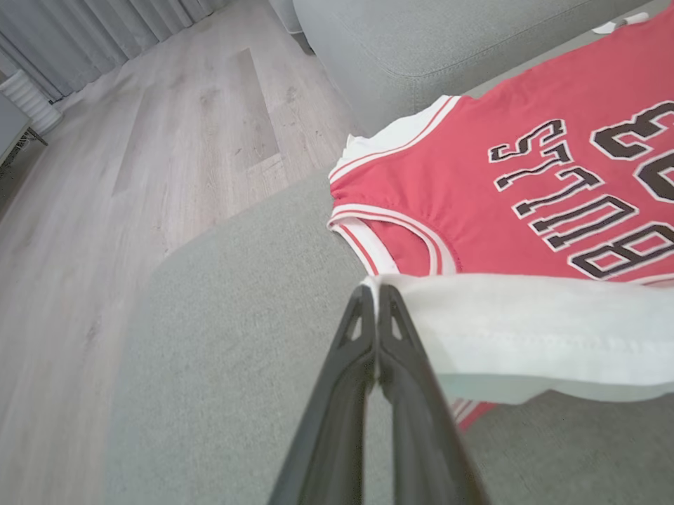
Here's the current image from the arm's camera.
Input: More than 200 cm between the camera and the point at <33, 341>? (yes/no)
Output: no
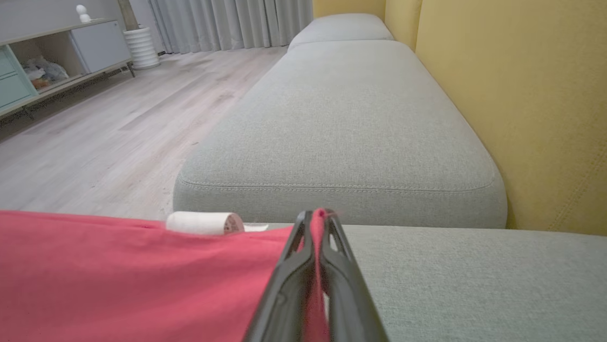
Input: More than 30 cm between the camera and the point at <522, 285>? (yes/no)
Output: no
